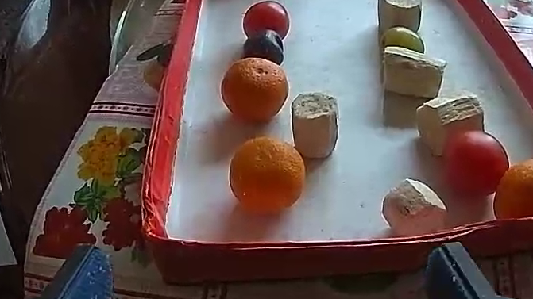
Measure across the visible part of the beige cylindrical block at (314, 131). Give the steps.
Physical span ~ 3.5 cm
Edges: (314, 92), (314, 160)
Apparent span = 160 - 92 = 68 px
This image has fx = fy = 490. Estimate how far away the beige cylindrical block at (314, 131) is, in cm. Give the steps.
Distance from the camera = focal length * physical span / apparent span = 490 * 3.5 / 68 = 25.2 cm
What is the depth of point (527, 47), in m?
0.325
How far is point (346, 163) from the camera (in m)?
0.249
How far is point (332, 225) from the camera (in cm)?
22.0
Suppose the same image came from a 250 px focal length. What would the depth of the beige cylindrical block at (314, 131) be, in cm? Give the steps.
Distance from the camera = focal length * physical span / apparent span = 250 * 3.5 / 68 = 12.9 cm
